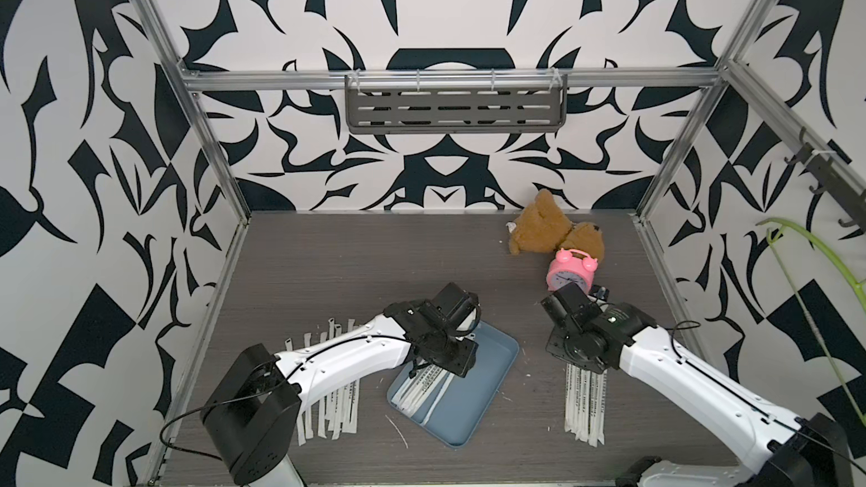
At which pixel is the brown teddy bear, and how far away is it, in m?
(543, 227), 1.076 m
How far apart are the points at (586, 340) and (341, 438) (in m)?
0.529
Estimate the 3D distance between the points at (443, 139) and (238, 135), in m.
0.519
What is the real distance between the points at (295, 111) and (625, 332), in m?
0.869
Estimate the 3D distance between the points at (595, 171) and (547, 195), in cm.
18.0
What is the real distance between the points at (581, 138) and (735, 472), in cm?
80.6
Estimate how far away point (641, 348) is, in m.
0.536
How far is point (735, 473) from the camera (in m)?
0.517
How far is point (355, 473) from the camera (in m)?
0.807
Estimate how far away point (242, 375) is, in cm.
46.3
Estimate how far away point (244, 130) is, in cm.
105.6
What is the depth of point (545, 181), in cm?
120.1
